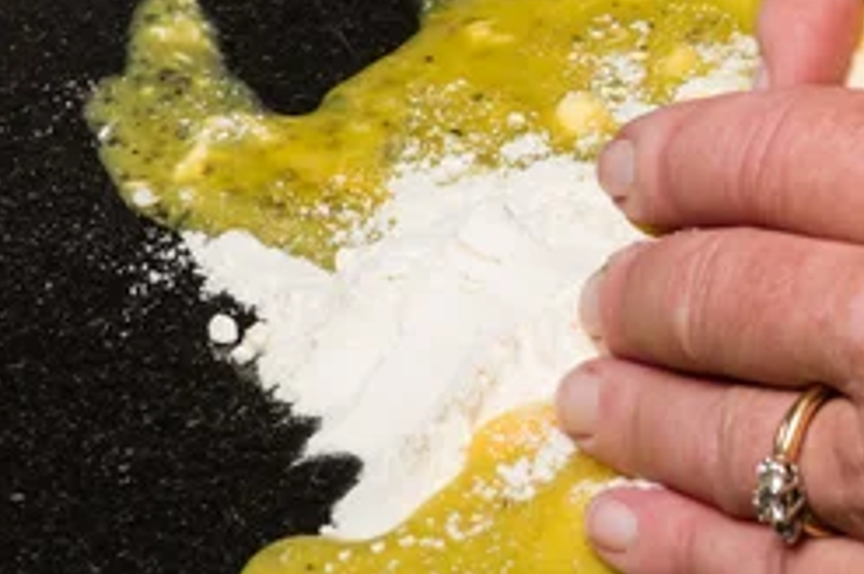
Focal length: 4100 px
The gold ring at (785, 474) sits 62.1 centimeters from the camera.
